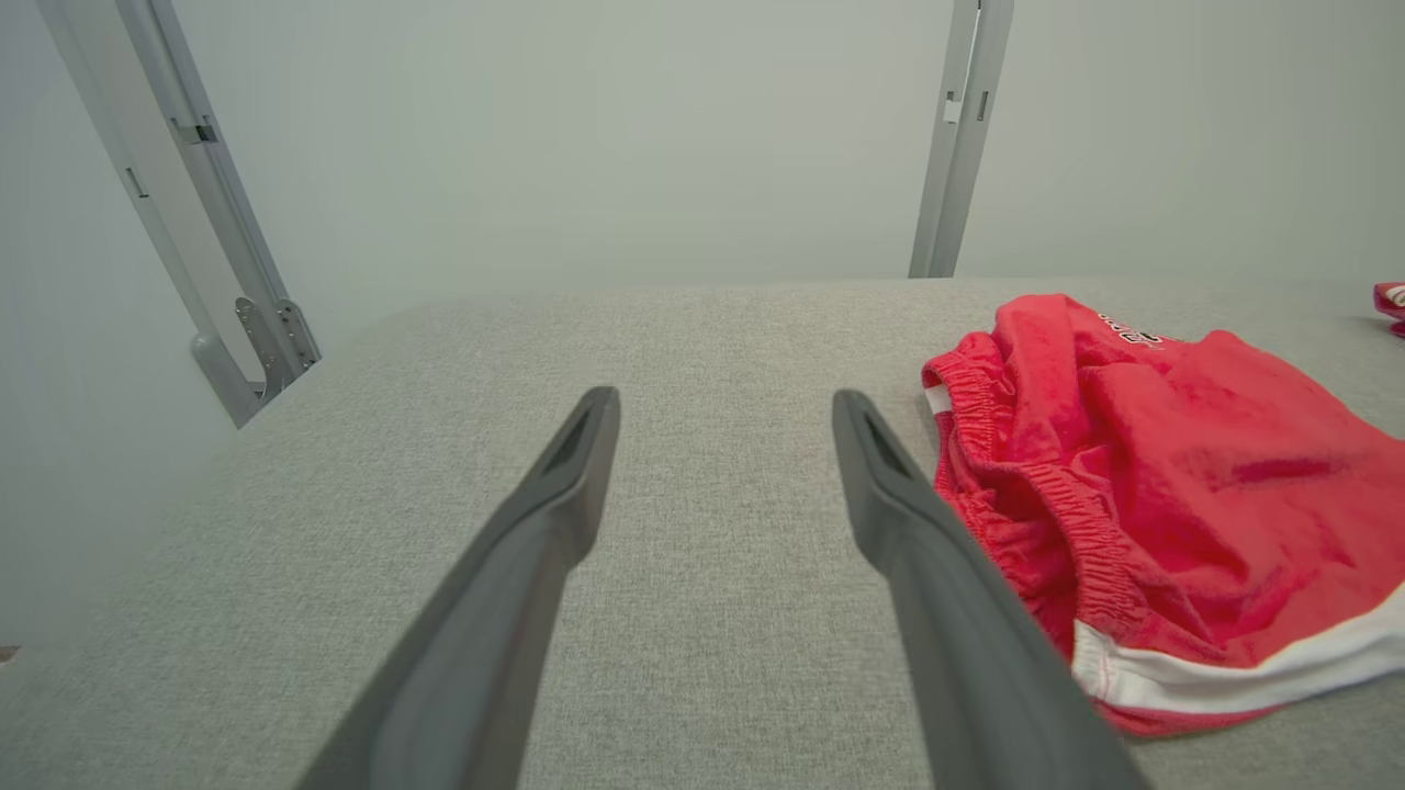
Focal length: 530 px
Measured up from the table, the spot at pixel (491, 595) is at 143 mm.
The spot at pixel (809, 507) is 0 mm above the table.
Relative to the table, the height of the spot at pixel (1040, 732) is 141 mm.
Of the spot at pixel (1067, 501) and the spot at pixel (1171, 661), the spot at pixel (1067, 501) is higher.
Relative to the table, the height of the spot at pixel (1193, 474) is 28 mm.
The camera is 201 mm above the table.
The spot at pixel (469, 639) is 143 mm above the table.
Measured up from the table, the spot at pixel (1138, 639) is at 19 mm.
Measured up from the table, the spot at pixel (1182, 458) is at 34 mm.
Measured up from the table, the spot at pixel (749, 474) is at 0 mm.
